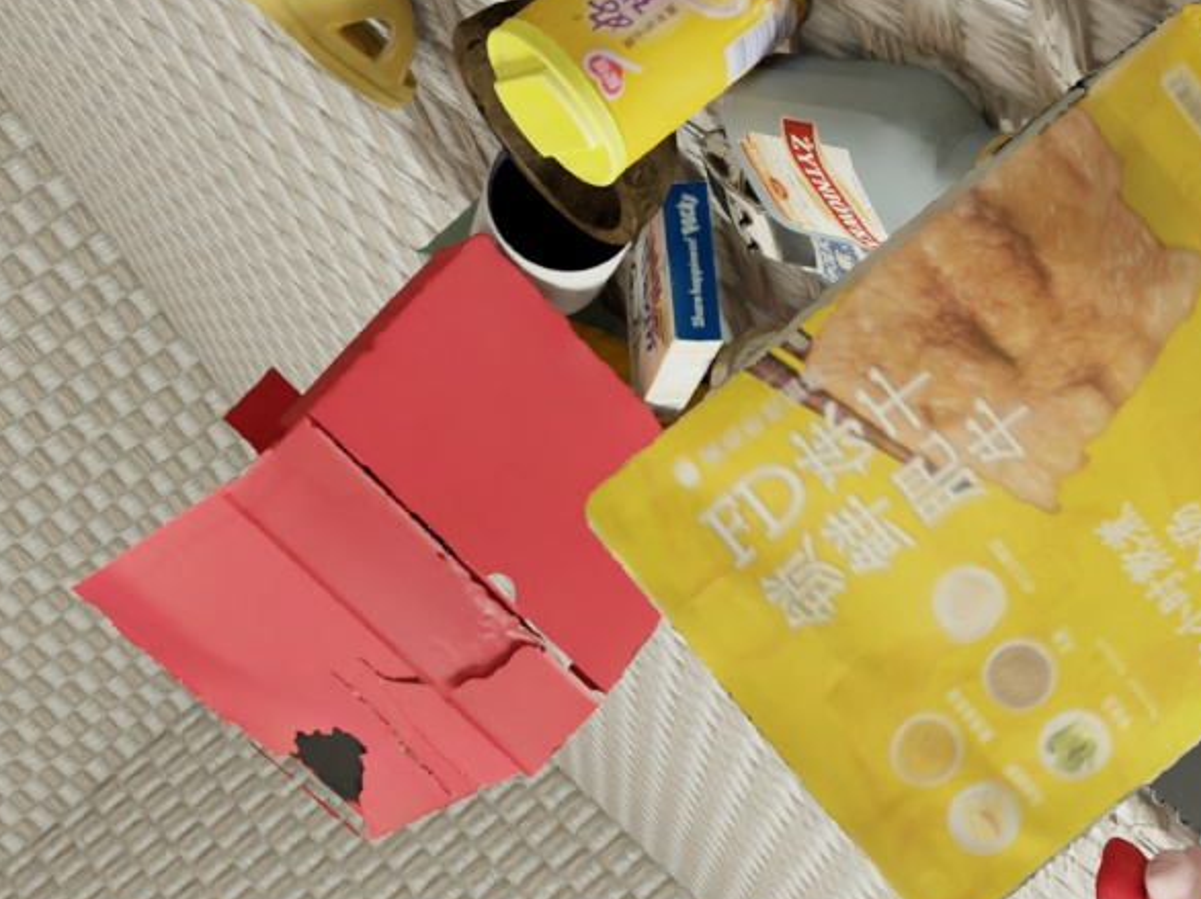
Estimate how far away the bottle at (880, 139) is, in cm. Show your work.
Edge pixels: (721, 129), (1001, 129)
Real size ≈ 10.0 cm
Size in pixels = 1001 − 721 = 280 px
Focal length ≈ 1880 px
Depth = focal length × real size / size in pixels = 1880 × 10.0 / 280 = 67.1 cm
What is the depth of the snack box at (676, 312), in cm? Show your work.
Edge pixels: (671, 187), (682, 409)
Real size ≈ 11.2 cm
Size in pixels = √((682 − 671)² + (409 − 187)²) = 222 px
Depth = focal length × real size / size in pixels = 1880 × 11.2 / 222 = 94.8 cm
